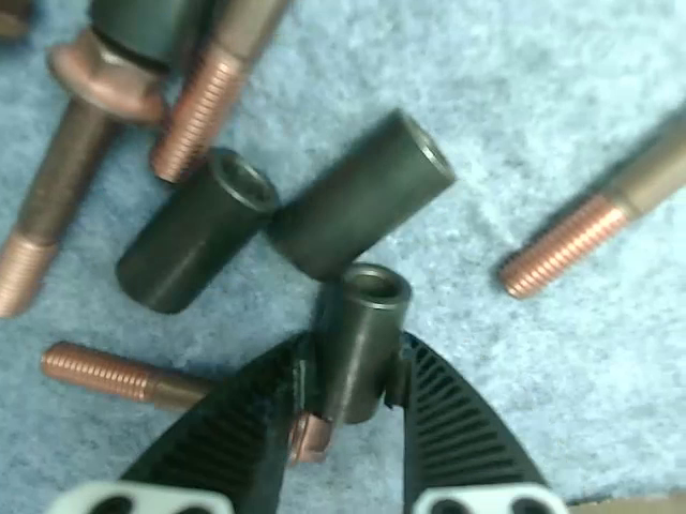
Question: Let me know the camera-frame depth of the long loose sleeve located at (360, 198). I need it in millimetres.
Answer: Roughly 88 mm

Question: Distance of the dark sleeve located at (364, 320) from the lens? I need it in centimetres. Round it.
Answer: Roughly 10 cm

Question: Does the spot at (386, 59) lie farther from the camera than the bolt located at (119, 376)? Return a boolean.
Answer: False

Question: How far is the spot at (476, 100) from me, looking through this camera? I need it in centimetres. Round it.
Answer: Roughly 9 cm

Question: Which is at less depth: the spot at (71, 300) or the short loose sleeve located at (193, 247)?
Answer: The short loose sleeve located at (193, 247)

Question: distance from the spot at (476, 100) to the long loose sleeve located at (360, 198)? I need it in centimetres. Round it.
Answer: Roughly 3 cm

